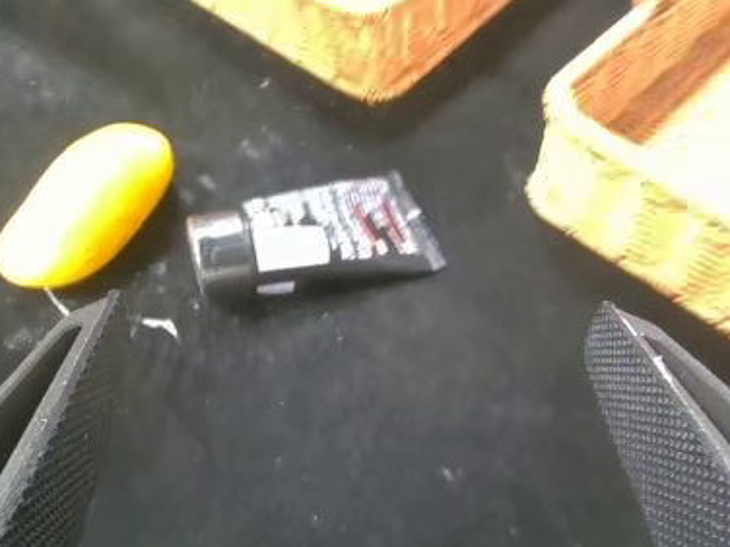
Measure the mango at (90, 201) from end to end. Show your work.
Actual size ≈ 12.0 cm
Edge pixels: (23, 286), (151, 127)
Size in the image = √((151 − 23)² + (286 − 127)²) = 204 px
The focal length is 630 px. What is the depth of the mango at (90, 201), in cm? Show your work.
Depth = focal length × actual size ÷ size in the image = 630 × 12.0 ÷ 204 = 37.1 cm
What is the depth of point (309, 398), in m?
0.321
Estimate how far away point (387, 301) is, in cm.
33.9
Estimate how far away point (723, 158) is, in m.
0.336
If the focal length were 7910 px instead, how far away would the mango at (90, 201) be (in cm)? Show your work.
Depth = focal length × actual size ÷ size in the image = 7910 × 12.0 ÷ 204 = 465.3 cm
